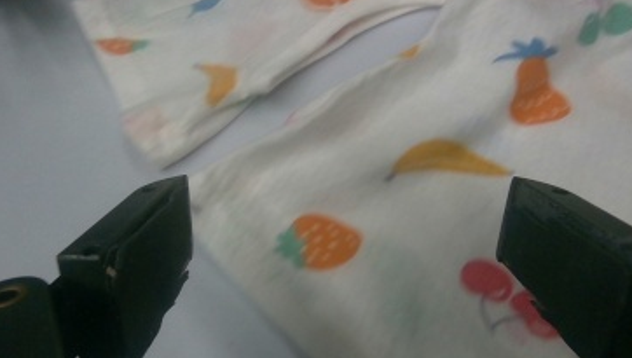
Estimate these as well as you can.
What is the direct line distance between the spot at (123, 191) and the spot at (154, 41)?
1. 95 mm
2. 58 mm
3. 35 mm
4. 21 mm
1
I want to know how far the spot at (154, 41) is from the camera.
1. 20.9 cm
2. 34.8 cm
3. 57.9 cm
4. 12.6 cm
1
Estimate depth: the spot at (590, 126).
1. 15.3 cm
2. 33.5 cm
1
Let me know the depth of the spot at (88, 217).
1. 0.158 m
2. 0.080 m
1
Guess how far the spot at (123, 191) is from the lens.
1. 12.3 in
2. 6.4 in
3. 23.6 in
2
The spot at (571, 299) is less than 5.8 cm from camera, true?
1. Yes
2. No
2
